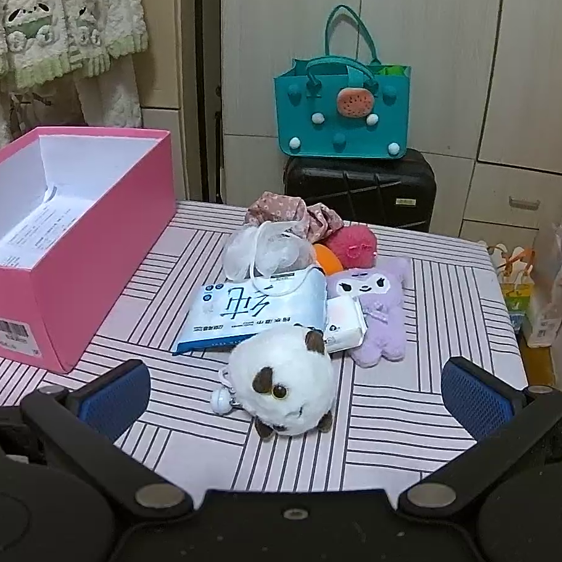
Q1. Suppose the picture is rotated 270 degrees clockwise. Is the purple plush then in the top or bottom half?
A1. Top

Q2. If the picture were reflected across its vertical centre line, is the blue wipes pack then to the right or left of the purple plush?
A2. Right

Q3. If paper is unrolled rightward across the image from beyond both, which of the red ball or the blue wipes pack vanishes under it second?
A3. The red ball

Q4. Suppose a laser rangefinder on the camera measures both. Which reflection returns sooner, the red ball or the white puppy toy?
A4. The white puppy toy

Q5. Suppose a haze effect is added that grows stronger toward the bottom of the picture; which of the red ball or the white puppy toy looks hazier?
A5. The white puppy toy

